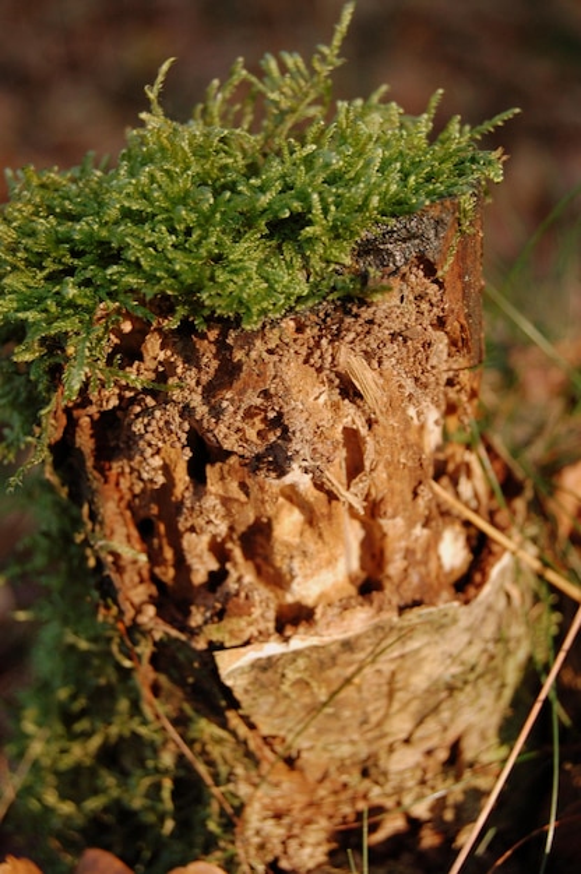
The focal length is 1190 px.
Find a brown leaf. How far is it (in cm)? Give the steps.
Location: (199, 869)
Endpoints: (168, 871), (222, 869)
Apparent size = √((222 - 168)² + (871 - 869)²) = 54 px
Real size ≈ 1.4 cm
Distance from the camera = focal length · real size / apparent size = 1190 · 1.4 / 54 = 30.9 cm
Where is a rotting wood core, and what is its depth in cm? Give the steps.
Location: (293, 450)
Endpoints: (118, 588), (478, 303)
Apparent size = √((478 - 118)² + (588 - 303)²) = 459 px
Real size ≈ 11.2 cm
Distance from the camera = focal length · real size / apparent size = 1190 · 11.2 / 459 = 29.0 cm
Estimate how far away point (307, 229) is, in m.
0.265
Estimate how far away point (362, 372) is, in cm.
27.7
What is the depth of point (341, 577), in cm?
30.5
